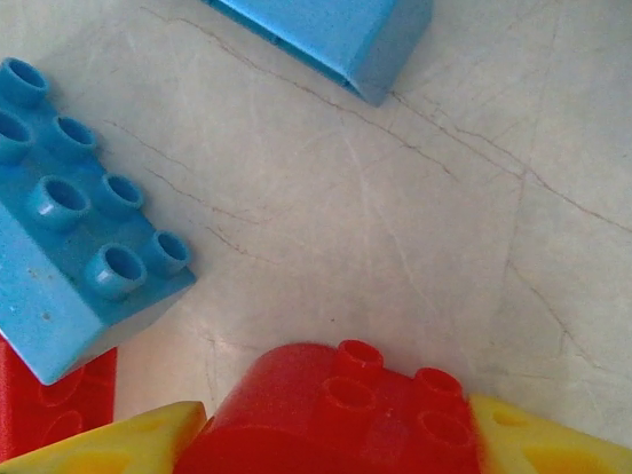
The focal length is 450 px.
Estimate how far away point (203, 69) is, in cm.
9.3
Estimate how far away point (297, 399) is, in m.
0.077
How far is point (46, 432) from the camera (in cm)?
9.6
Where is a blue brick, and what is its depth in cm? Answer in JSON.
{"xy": [63, 260], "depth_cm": 7.6}
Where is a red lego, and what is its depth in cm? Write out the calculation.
Pixel: (328, 440)
Edges: (199, 434), (474, 434)
Size in pixels = 474 - 199 = 275 px
True size ≈ 4.5 cm
Depth = focal length * true size / size in pixels = 450 * 4.5 / 275 = 7.4 cm
